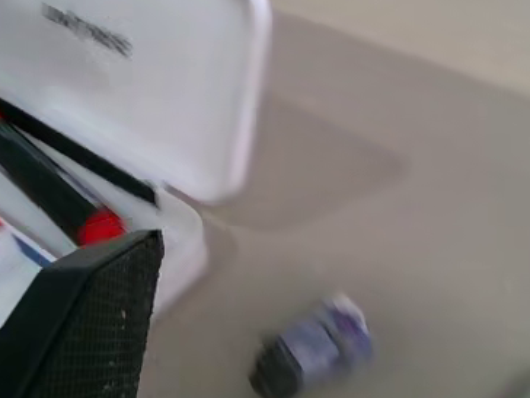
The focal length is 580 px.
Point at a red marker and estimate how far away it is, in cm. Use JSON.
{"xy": [74, 209], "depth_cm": 21.9}
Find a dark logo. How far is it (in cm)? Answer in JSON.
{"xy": [67, 19], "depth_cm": 24.0}
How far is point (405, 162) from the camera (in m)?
0.270
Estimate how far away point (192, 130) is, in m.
0.219
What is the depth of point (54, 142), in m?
0.259
